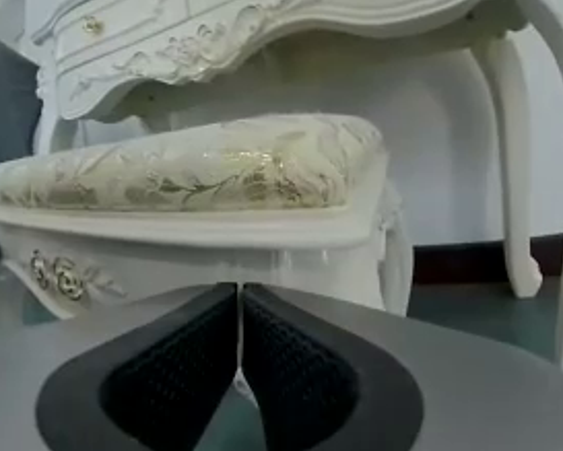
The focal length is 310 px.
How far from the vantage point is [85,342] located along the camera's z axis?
0.073m

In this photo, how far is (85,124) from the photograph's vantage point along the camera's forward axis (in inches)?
44.29

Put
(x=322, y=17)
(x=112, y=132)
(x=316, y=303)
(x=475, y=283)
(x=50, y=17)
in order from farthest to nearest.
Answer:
1. (x=112, y=132)
2. (x=475, y=283)
3. (x=50, y=17)
4. (x=322, y=17)
5. (x=316, y=303)

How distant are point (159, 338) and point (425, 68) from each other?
0.742 metres

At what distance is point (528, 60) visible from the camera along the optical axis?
512mm

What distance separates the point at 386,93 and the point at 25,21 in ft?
4.447

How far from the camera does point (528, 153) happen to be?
0.514 m

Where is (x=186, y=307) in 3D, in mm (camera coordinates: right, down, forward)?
(-29, 26, 97)

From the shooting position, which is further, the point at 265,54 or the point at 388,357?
the point at 265,54

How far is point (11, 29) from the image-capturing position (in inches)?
41.00

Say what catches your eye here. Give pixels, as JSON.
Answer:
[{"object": "stool", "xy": [182, 163]}]

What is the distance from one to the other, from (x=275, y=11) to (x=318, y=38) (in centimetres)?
33.6

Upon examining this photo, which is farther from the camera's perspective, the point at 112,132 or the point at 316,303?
the point at 112,132

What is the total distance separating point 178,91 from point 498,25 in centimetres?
76.8

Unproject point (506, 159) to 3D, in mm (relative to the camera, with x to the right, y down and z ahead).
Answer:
(440, -102, 539)

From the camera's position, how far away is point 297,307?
10.2cm

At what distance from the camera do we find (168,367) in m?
0.081

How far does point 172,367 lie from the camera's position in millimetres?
82
